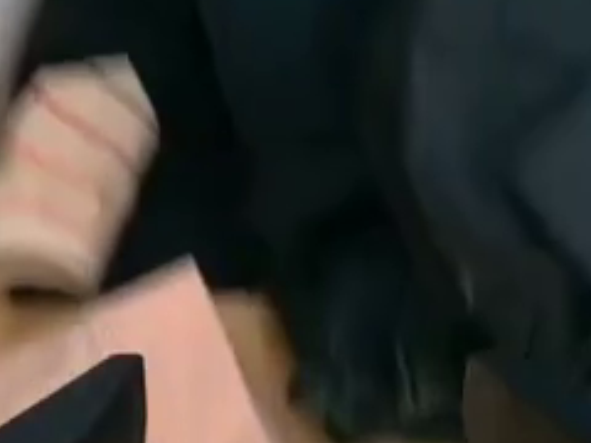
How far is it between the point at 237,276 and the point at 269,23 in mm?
112

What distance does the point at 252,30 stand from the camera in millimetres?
304

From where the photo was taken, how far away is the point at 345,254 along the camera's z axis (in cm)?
31.2

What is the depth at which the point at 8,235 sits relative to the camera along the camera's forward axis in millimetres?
300

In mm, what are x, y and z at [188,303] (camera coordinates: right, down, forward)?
(-43, 33, 310)

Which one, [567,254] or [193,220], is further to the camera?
[193,220]

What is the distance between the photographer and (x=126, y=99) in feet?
1.087

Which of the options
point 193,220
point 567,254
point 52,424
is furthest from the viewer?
point 193,220

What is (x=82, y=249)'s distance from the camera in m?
0.317

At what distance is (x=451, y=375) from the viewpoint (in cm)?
30.2

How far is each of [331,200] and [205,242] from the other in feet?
0.227

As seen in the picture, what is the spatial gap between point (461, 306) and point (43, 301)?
0.176 meters

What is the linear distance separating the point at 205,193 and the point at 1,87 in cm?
10.2

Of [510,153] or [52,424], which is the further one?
[510,153]

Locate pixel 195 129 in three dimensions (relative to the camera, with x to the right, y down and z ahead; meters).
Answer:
(-0.043, -0.039, 0.339)

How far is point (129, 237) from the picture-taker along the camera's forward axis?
345 mm

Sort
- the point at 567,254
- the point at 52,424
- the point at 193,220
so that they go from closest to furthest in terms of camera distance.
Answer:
the point at 52,424 < the point at 567,254 < the point at 193,220

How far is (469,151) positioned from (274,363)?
13.6cm

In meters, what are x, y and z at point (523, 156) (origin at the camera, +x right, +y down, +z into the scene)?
(0.070, -0.020, 0.259)

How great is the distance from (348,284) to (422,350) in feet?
0.121

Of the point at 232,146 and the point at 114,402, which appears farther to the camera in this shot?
the point at 232,146

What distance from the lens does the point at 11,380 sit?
0.318 metres

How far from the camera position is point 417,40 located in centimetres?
27.4
